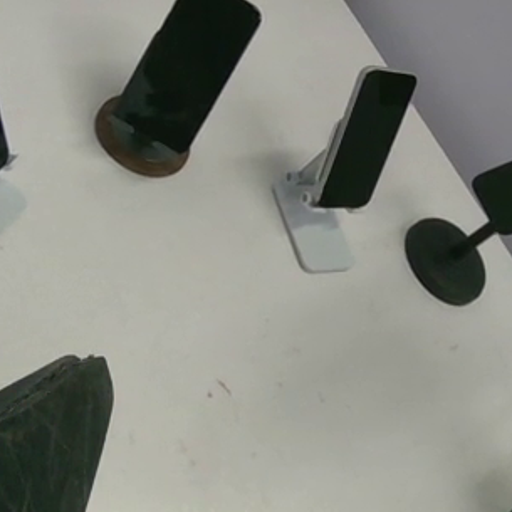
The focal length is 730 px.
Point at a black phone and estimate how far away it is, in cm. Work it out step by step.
Pixel: (363, 138)
Edges: (336, 207), (391, 70)
Span in pixels = √((391 - 336)² + (207 - 70)²) = 148 px
Actual span ≈ 14.2 cm
Distance from the camera = focal length · actual span / span in pixels = 730 · 14.2 / 148 = 70.0 cm
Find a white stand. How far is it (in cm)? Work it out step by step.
Pixel: (314, 230)
Edges: (299, 172), (325, 271)
Span in pixels = √((325 - 299)² + (271 - 172)²) = 102 px
Actual span ≈ 10.9 cm
Distance from the camera = focal length · actual span / span in pixels = 730 · 10.9 / 102 = 78.0 cm
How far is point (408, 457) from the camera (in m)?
0.685
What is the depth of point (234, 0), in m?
0.617
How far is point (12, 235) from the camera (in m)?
0.570
